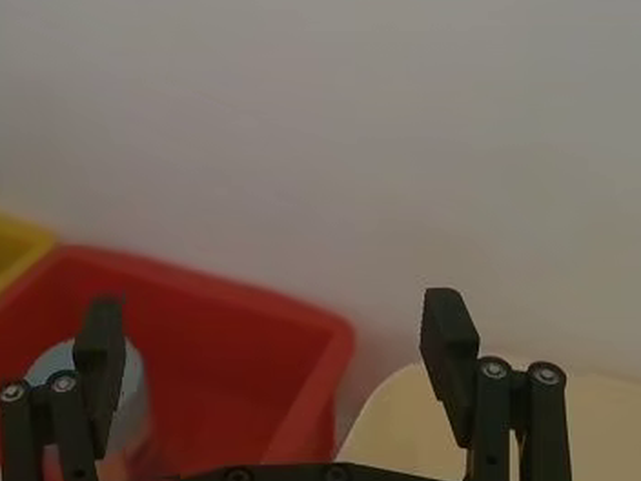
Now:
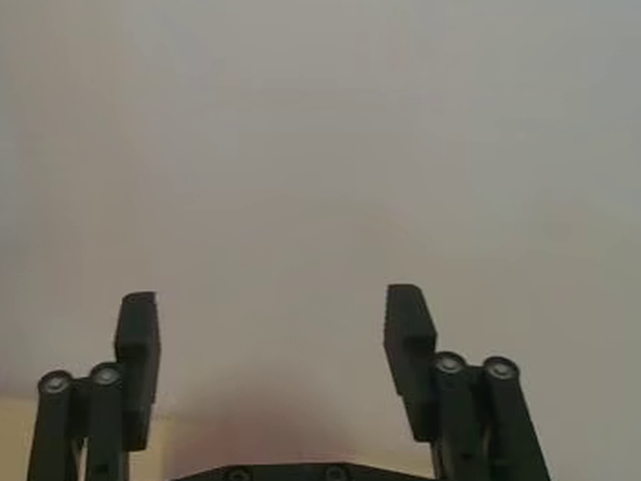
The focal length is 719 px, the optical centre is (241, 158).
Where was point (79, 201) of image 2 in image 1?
[590, 126]
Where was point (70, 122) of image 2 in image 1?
[591, 22]
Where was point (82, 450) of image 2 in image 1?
on the gripper
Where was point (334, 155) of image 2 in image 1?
out of view
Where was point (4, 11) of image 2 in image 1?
out of view
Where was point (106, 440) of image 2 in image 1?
on the gripper
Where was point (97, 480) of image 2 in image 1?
on the gripper
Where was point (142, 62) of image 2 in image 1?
out of view
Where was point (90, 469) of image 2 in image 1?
on the gripper
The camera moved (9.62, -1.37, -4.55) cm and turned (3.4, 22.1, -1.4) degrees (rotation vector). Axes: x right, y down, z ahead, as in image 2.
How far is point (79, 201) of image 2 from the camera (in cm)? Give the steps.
In image 1: (590, 126)
Lens distortion: small
With the camera's turn undone = (590, 126) rotated by (-3.4, -22.1, 1.4) degrees = (289, 175)
Shift in x = 289 - 79 = 210 px
Pixels from centre = 289 - 241 = 48 px
Depth = (focal length * move right - pixels from centre * move ahead) / shift = (719 * 9.62 - 48 * (-4.55)) / 210 = (6916.78 - (-218.4)) / 210 = 7135.18 / 210 = 34.0 cm
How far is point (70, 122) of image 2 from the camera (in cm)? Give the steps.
In image 1: (591, 22)
Lens distortion: small
With the camera's turn undone = (591, 22) rotated by (-3.4, -22.1, 1.4) degrees = (290, 82)
Shift in x = 290 - 70 = 220 px
Pixels from centre = 290 - 241 = 49 px
Depth = (focal length * move right - pixels from centre * move ahead) / shift = (719 * 9.62 - 49 * (-4.55)) / 220 = (6916.78 - (-222.95)) / 220 = 7139.73 / 220 = 32.5 cm
